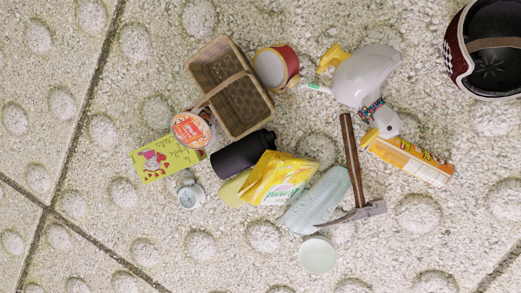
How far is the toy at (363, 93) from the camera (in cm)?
94.0
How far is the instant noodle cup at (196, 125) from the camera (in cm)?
109.4
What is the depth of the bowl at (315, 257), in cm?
112.5
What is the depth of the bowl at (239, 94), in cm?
108.0
